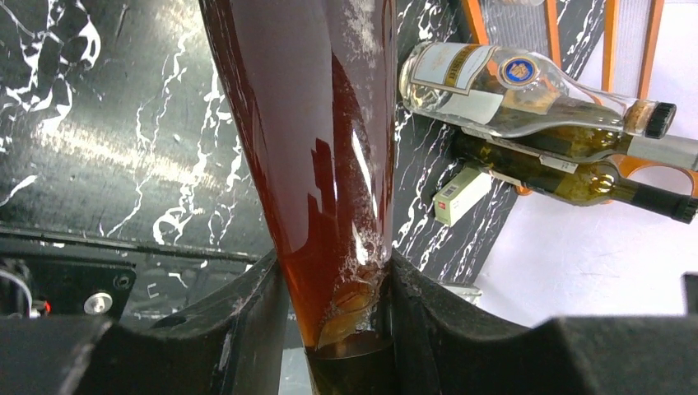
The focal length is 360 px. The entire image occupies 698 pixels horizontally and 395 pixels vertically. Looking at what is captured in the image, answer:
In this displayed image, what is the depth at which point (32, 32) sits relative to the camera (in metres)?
0.215

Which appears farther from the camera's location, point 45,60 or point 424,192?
point 424,192

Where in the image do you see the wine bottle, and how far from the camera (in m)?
(314, 164), 0.094 m

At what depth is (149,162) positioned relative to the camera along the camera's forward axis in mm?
286

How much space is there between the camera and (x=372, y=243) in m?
0.108

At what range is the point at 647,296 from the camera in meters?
0.674

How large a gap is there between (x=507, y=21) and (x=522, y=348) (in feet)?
1.966

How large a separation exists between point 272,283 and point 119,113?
22.4 cm

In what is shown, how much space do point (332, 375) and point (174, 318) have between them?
0.067 m

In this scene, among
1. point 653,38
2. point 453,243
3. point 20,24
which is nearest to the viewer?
point 20,24

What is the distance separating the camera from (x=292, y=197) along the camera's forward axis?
0.098 metres

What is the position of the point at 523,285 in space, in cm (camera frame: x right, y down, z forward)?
(41.7, 19.6, 81.4)

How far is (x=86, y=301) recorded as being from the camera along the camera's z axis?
0.297 meters

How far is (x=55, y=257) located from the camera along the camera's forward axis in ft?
0.886

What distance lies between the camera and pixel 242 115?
93 mm

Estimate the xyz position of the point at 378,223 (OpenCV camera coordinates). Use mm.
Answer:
(11, 7, 108)

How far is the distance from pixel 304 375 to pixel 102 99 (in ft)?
1.499

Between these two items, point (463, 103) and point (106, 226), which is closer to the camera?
point (106, 226)

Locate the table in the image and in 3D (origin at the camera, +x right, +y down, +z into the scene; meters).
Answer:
(99, 123), at (-0.176, -0.056, 0.254)
